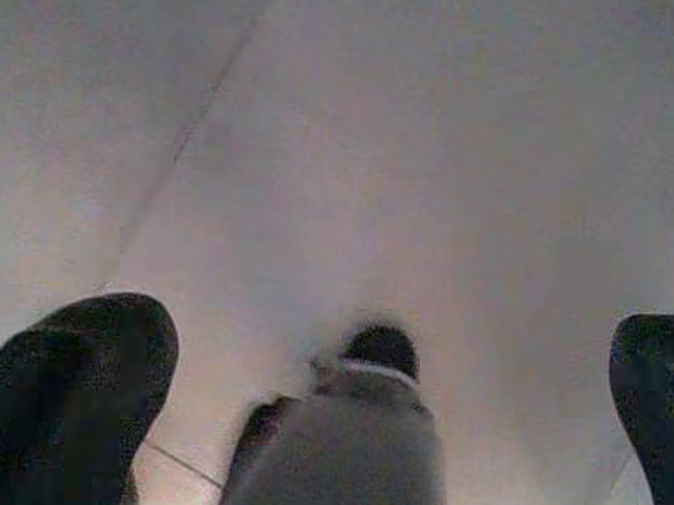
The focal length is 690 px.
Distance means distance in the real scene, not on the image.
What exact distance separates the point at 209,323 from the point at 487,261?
0.249 metres

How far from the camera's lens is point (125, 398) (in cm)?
8.4

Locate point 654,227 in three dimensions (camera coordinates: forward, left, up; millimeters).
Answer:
(590, -271, 21)

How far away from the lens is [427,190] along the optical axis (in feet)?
1.974

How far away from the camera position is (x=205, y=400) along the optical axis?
60.8cm

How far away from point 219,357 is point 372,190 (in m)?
0.200

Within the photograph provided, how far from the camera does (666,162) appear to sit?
591 millimetres

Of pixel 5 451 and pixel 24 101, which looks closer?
pixel 5 451

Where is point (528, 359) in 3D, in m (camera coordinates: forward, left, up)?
(0.593, -0.165, -0.092)

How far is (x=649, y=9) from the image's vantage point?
595 mm

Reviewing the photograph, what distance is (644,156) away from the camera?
0.592 metres

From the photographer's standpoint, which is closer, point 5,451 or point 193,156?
point 5,451

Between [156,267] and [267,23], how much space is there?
0.775ft

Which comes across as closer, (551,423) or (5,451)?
(5,451)

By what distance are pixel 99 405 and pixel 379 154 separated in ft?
1.781

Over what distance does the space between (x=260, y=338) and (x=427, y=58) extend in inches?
11.20

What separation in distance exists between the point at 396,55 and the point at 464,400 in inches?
12.03

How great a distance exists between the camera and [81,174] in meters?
0.616

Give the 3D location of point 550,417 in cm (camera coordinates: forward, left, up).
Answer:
(58.9, -18.3, -14.2)

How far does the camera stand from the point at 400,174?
1.981ft

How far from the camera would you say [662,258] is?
1.931ft
